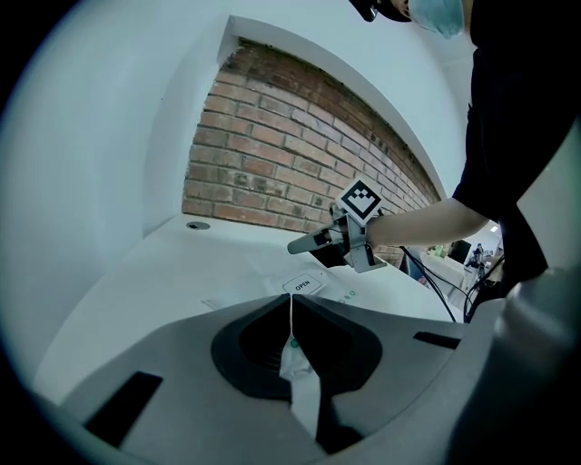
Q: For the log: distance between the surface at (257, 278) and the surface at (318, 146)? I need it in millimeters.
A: 532 mm.
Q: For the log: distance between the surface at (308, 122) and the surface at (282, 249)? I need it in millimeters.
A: 491 mm.
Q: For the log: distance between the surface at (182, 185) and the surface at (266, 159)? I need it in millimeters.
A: 300 mm.
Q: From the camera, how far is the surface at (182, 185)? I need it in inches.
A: 14.7 in.
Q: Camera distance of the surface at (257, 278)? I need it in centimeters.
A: 23.2 cm.
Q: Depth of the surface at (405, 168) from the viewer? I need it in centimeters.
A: 75.2 cm.
